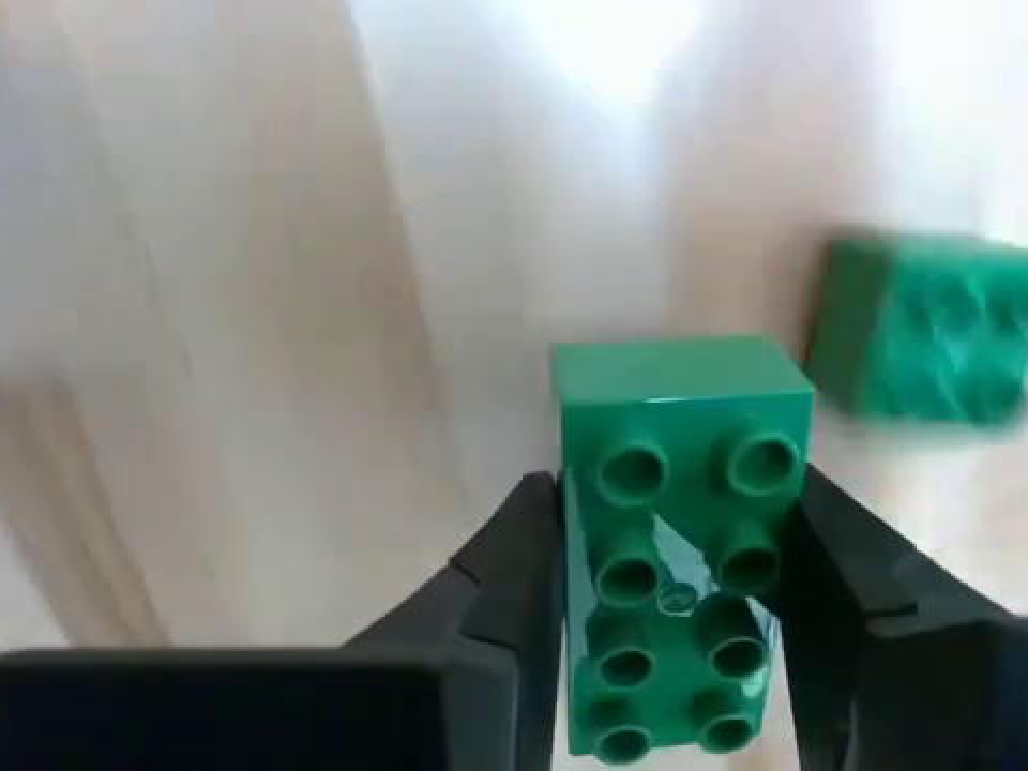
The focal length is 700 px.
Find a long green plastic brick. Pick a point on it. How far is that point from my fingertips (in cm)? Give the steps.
Where the fingertips would meet: at (637, 506), depth ≈ 10.9 cm
Long green plastic brick: at (688, 410), depth ≈ 8.0 cm
Ahead = object depth - fingertip depth = 8.0 - 10.9 = -2.9 cm
Right of the fingertips ≈ 0.3 cm
Down from the fingertips ≈ -1.6 cm
Straight-line distance = sqrt(ahead^2 + right^2 + down^2) = sqrt((-2.9)^2 + 0.3^2 + (-1.6)^2) = 3.3 cm
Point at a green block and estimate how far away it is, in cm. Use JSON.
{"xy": [945, 303], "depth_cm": 10.9}
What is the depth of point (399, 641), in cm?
6.0
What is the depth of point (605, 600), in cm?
8.5
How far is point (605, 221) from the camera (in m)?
0.122
